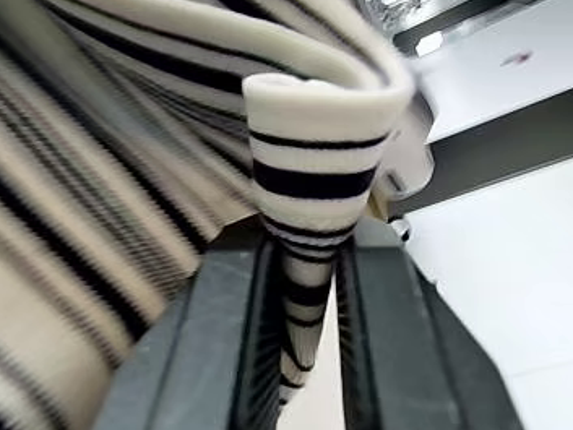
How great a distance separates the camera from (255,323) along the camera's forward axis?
64 millimetres

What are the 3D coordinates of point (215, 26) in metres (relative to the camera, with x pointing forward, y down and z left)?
(0.074, -0.029, 0.011)

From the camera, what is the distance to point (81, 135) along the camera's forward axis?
11.0cm

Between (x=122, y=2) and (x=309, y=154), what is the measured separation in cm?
3.9

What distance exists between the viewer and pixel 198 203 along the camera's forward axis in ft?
0.387

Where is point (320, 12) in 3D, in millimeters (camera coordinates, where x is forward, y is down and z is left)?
(73, -31, -5)

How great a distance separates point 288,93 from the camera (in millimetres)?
62

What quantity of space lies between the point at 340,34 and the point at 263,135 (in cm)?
2.1

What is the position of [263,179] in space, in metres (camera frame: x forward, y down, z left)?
(0.070, -0.005, 0.003)

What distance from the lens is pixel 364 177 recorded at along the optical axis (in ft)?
0.224

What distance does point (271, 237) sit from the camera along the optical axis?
0.254 feet

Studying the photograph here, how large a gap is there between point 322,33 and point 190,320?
0.046 m

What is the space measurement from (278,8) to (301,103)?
2.2 centimetres

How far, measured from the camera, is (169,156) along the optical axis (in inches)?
4.55

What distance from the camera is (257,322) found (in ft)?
0.209

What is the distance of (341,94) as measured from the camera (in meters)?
0.062

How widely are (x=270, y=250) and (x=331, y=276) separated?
1.2cm
